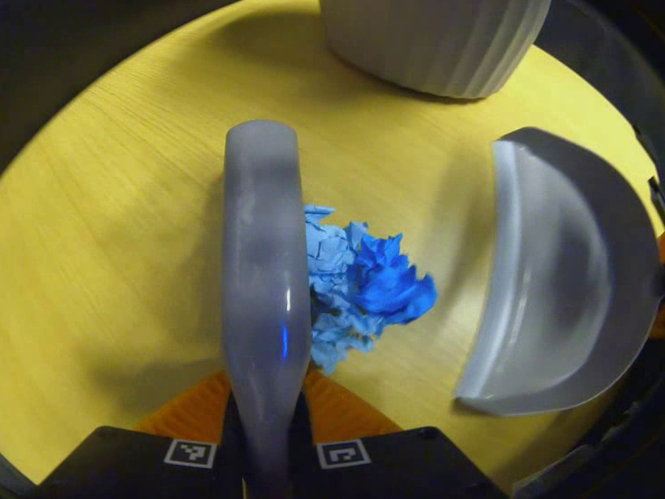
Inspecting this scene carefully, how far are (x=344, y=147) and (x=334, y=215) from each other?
2.19 inches

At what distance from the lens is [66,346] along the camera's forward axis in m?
0.131

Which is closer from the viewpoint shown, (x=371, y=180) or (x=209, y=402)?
(x=209, y=402)

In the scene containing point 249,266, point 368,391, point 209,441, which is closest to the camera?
point 209,441

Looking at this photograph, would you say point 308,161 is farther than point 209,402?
Yes

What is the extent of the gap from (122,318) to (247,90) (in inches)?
8.41

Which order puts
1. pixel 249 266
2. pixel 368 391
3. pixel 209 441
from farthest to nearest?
1. pixel 368 391
2. pixel 249 266
3. pixel 209 441

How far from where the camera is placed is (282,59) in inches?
7.94

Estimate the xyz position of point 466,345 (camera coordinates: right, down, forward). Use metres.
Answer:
(0.087, 0.067, 0.159)

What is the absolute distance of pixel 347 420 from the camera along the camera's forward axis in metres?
0.090

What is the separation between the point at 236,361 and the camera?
9.4 cm

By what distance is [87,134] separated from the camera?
0.560 feet

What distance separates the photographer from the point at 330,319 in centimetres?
12.9

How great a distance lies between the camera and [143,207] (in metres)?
0.162

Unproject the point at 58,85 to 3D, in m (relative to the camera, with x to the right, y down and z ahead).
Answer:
(-0.250, -0.184, 0.134)

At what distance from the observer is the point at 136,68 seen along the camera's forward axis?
0.193 meters

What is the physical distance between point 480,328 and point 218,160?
0.211m

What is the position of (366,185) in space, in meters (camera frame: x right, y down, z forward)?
(0.022, -0.045, 0.176)

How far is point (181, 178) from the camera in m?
0.169

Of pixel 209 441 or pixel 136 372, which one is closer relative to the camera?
pixel 209 441

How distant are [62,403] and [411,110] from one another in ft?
1.261

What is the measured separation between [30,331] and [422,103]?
389mm
